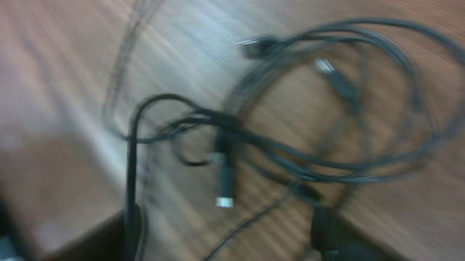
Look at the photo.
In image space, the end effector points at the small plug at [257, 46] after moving up.
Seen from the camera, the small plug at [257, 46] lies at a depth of 0.202 m.
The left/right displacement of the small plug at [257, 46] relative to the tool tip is 0.023 m right.
